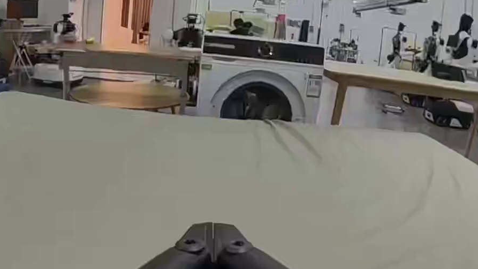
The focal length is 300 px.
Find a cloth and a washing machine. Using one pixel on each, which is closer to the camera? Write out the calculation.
Cloth: pixel (10, 208), depth ≈ 38.5 cm
Washing machine: pixel (250, 76), depth ≈ 138.8 cm
Compare the depths: 38.5 < 138.8
Closer to the camera: cloth
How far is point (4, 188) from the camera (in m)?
0.433
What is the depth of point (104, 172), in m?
0.555
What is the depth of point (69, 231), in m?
0.368
